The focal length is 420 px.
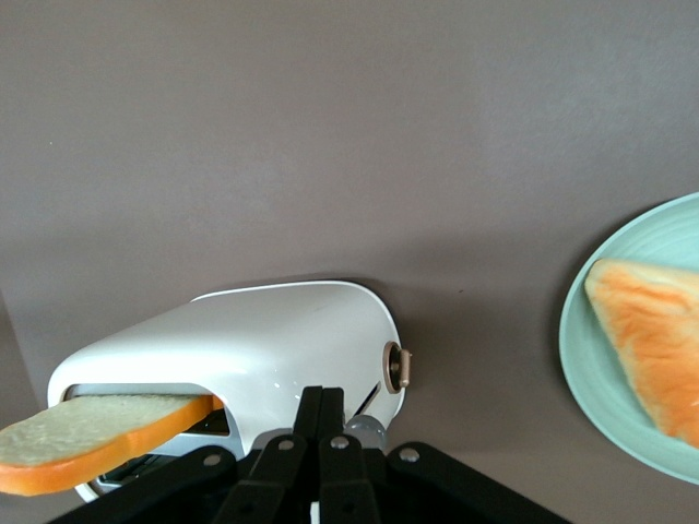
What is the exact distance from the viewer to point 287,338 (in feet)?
0.812

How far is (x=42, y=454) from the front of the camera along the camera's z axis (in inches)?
8.03

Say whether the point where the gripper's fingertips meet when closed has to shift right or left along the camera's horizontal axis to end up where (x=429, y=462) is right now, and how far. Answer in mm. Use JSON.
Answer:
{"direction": "right", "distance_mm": 28}

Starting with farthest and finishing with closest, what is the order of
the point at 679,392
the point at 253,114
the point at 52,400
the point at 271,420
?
the point at 253,114, the point at 52,400, the point at 679,392, the point at 271,420

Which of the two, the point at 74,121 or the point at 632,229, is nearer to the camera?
the point at 632,229

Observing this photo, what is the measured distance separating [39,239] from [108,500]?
21.27 inches

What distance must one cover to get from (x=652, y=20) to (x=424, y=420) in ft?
1.086

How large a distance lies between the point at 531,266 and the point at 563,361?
0.071m

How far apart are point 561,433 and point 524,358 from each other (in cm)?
6.6

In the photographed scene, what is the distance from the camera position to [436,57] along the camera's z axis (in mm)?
309

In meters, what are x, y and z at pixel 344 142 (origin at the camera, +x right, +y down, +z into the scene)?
(-0.008, -0.099, 0.347)

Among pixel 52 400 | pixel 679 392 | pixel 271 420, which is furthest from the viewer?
pixel 52 400

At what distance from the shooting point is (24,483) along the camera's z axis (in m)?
0.193

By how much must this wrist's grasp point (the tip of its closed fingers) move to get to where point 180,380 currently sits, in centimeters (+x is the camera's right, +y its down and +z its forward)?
(-8.9, 1.4, 8.3)

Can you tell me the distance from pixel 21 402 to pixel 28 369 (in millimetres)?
60

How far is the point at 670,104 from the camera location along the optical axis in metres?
0.264

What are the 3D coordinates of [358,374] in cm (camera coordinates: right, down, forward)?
(0.3, 7.2, 26.9)

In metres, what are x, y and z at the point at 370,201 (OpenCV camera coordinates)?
(0.014, -0.051, 0.347)

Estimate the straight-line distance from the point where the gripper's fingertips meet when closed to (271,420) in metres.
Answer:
0.082

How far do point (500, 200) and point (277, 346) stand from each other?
0.192 meters

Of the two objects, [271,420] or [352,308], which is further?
[352,308]

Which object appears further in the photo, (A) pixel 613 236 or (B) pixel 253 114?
(B) pixel 253 114

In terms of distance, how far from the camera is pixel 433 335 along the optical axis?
34.7 cm

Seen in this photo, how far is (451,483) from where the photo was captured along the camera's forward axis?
9.4 cm

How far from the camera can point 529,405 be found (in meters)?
0.329

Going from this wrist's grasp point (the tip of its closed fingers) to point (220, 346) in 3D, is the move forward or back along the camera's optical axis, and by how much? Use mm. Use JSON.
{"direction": "forward", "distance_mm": 90}

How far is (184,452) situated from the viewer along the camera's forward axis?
10.26 inches
